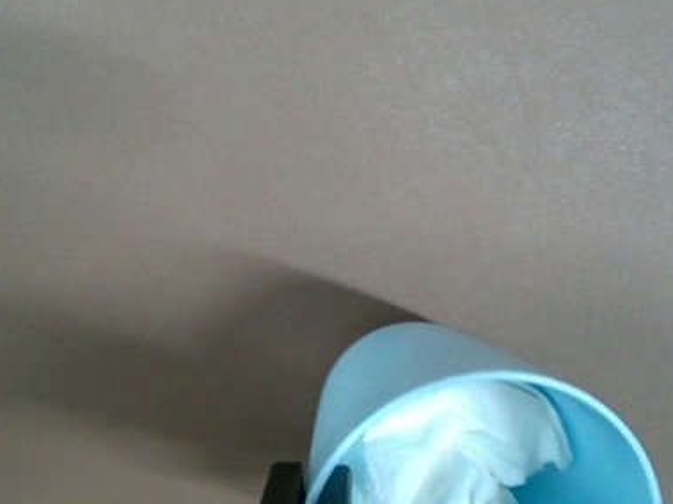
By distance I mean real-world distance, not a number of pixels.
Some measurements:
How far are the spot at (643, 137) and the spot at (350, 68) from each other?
Approximately 91 mm.

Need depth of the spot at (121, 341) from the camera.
Approximately 203 mm.

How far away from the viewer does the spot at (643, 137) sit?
Approximately 206 mm.

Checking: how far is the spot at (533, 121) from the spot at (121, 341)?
Approximately 137 mm.

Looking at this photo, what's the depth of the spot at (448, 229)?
Approximately 205 mm.

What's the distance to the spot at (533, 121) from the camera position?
Approximately 201 mm.

